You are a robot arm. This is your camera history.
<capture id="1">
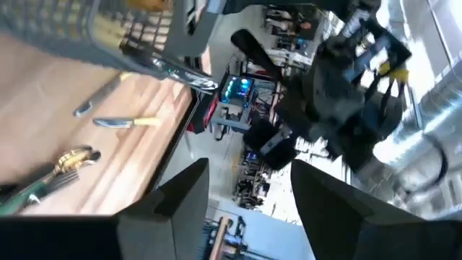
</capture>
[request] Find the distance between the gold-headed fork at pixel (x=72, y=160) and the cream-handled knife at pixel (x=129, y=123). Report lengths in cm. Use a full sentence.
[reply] The distance from the gold-headed fork at pixel (x=72, y=160) to the cream-handled knife at pixel (x=129, y=123) is 15.6 centimeters.
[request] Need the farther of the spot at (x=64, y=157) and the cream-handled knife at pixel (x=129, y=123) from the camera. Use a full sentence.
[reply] Checking the spot at (x=64, y=157) against the cream-handled knife at pixel (x=129, y=123), the farther from the camera turns out to be the cream-handled knife at pixel (x=129, y=123).
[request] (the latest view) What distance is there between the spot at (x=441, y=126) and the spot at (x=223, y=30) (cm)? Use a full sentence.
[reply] The segment joining the spot at (x=441, y=126) and the spot at (x=223, y=30) has a length of 299.1 centimeters.
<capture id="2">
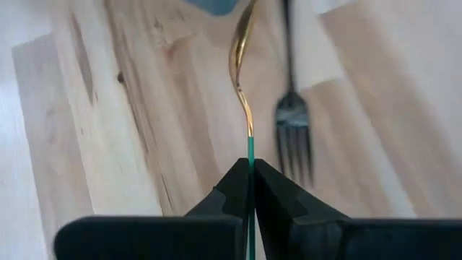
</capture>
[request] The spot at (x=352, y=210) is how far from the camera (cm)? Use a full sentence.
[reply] Relative to the camera, the spot at (x=352, y=210) sits at a depth of 16.0 centimeters.
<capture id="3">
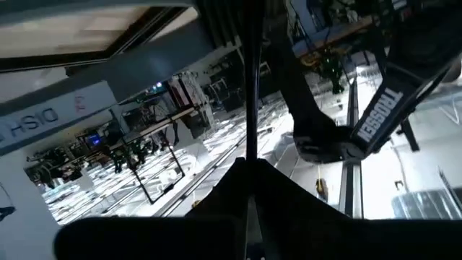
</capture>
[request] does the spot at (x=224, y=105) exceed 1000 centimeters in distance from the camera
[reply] No.
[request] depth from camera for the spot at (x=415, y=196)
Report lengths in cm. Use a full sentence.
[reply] The z-distance from the camera to the spot at (x=415, y=196) is 249.2 centimeters.
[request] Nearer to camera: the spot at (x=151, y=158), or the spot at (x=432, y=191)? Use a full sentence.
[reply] For the spot at (x=151, y=158) versus the spot at (x=432, y=191), closer to the camera is the spot at (x=432, y=191).
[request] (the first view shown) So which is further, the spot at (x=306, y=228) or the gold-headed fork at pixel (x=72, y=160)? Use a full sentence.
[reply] Measured from the camera, the farther of the spot at (x=306, y=228) and the gold-headed fork at pixel (x=72, y=160) is the gold-headed fork at pixel (x=72, y=160).
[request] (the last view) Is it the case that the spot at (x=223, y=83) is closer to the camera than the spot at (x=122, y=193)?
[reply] No.
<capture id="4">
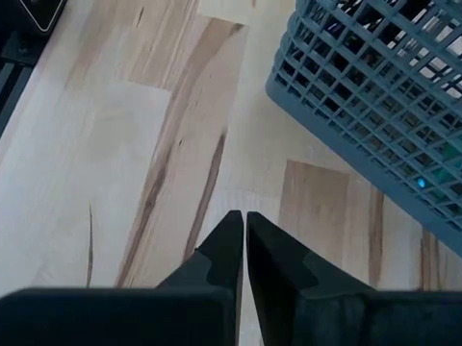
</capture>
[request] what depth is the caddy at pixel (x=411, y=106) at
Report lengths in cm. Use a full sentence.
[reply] Seen from the camera, the caddy at pixel (x=411, y=106) lies at a depth of 15.2 centimeters.
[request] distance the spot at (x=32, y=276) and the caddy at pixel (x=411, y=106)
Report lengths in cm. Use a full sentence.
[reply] The straight-line distance between the spot at (x=32, y=276) and the caddy at pixel (x=411, y=106) is 21.8 centimeters.
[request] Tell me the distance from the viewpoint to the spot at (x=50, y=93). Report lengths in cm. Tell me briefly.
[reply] The spot at (x=50, y=93) sits 20.4 centimeters from the camera.
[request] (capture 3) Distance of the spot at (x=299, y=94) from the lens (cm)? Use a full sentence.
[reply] The spot at (x=299, y=94) has a depth from the camera of 41.9 centimeters.
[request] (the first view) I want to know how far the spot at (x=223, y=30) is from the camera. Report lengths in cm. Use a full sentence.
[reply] Looking through the camera, the spot at (x=223, y=30) is about 326.6 centimeters away.
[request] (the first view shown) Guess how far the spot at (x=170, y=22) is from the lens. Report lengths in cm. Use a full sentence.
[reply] Seen from the camera, the spot at (x=170, y=22) lies at a depth of 27.7 centimeters.
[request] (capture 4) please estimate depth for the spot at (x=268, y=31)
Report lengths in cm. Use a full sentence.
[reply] The distance from the camera to the spot at (x=268, y=31) comes out to 24.3 centimeters.
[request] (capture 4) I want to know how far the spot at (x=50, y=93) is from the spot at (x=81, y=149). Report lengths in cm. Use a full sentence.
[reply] Measured in 3D, the distance from the spot at (x=50, y=93) to the spot at (x=81, y=149) is 4.7 centimeters.
